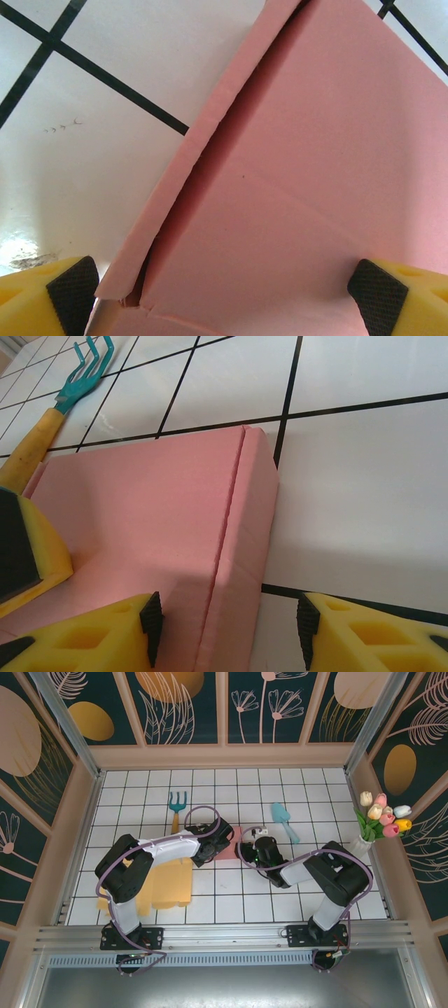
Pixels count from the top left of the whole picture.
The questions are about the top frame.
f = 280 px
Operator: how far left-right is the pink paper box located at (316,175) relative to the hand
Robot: Right by 3.1cm
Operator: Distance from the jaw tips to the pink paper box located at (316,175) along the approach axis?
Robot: 1.8cm
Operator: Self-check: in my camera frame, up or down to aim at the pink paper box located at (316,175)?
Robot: Up
